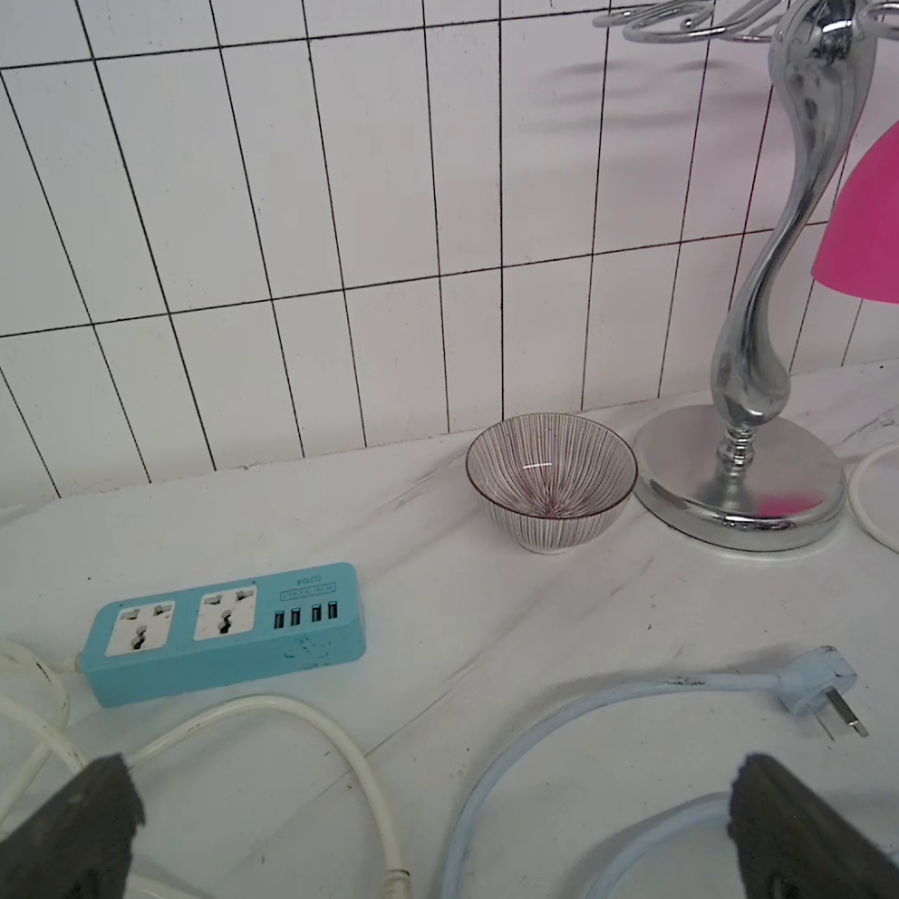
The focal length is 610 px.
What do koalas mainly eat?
Koalas mainly eat eucalyptus leaves.

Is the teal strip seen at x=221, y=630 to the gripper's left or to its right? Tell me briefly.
It's left for the teal strip seen at x=221, y=630.

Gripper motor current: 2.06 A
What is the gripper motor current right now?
2.06 A

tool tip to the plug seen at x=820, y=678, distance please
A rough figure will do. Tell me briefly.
I'd put it at 0.31 m.

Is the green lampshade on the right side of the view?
Yes, but it's pink, not green.

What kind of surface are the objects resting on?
They are on a white, marble-look countertop with grey veins.

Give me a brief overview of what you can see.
A power strip, a striped bowl and a shiny silver lamp with a pink shade sit in front of a white tiled wall. White and light blue cables run across the front, one ending in a plug. Dark gripper fingers show at the bottom corners.

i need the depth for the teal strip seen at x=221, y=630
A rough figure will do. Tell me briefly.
0.34 m, roughly.

